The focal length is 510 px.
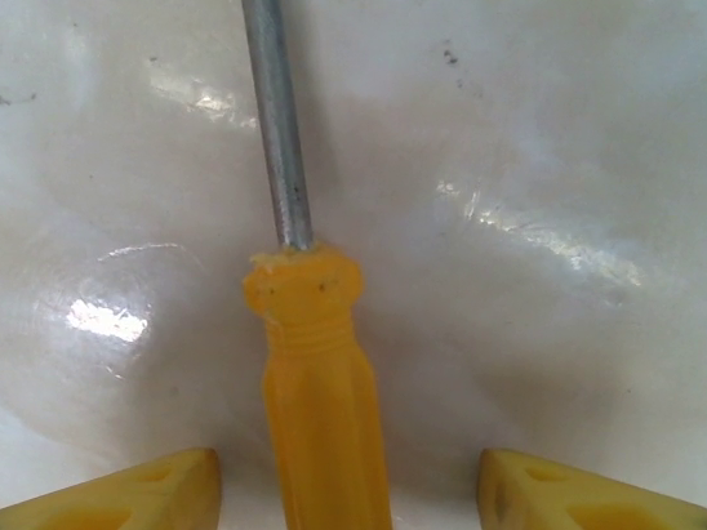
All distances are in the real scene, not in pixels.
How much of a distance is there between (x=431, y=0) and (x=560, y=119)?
0.087ft

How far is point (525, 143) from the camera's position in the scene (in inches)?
3.15

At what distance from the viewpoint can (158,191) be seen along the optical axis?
0.266ft

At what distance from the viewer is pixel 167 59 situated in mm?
76

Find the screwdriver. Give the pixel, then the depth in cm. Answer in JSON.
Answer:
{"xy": [319, 393], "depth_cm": 7.2}

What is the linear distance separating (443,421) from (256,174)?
0.054m

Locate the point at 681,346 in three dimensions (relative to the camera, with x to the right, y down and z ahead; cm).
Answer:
(5.7, 1.4, 8.8)

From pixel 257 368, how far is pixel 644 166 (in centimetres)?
7.2

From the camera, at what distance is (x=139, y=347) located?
0.087 m

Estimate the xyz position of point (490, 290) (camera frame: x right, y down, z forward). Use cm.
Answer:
(2.3, 0.4, 8.5)

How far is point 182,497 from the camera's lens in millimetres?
72

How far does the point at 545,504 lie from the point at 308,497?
33mm

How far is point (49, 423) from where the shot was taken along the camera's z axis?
90 mm

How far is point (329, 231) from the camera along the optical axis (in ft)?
0.271

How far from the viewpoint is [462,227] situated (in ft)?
0.272
